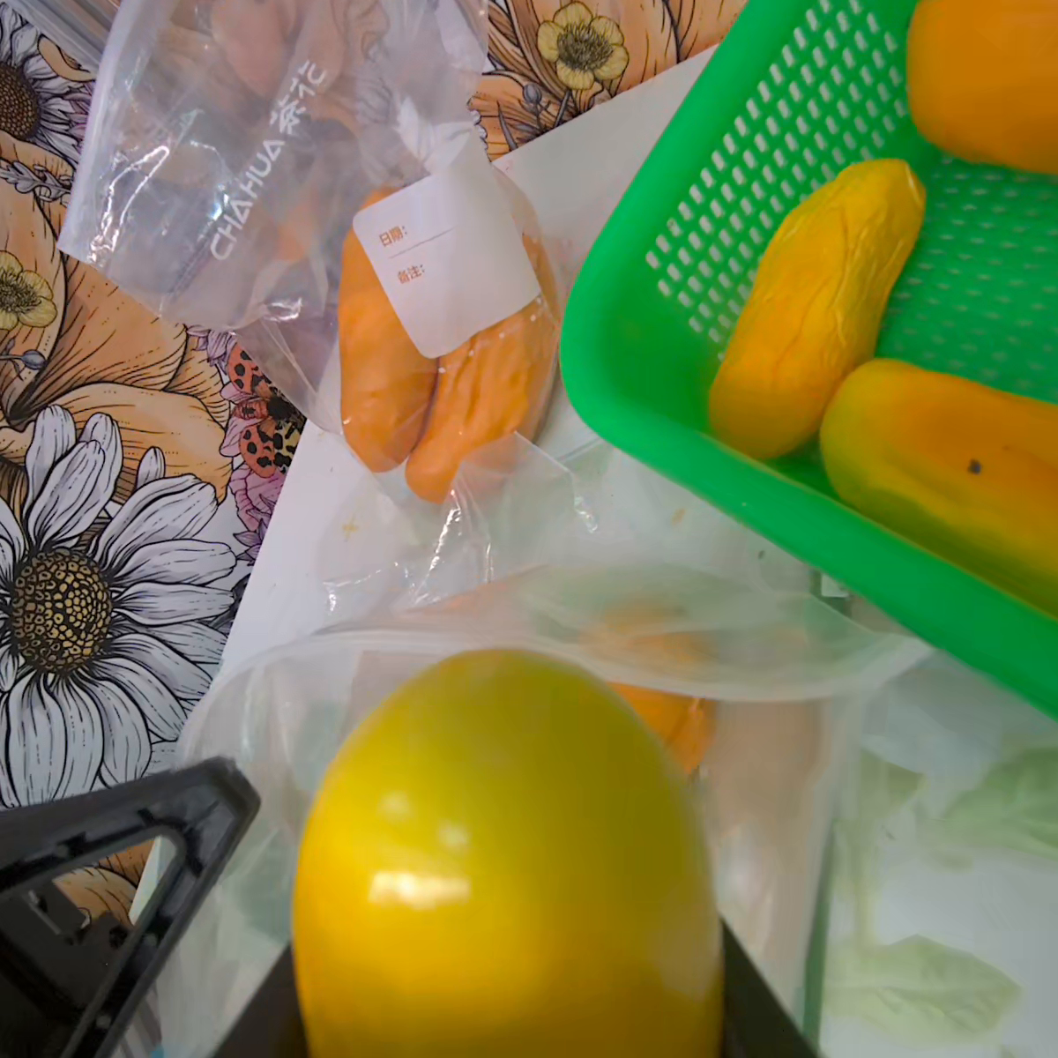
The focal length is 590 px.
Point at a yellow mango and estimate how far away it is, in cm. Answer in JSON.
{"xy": [807, 328], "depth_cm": 23.0}
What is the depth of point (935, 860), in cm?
19.5
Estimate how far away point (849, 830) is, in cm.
21.2
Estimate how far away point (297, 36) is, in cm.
24.0
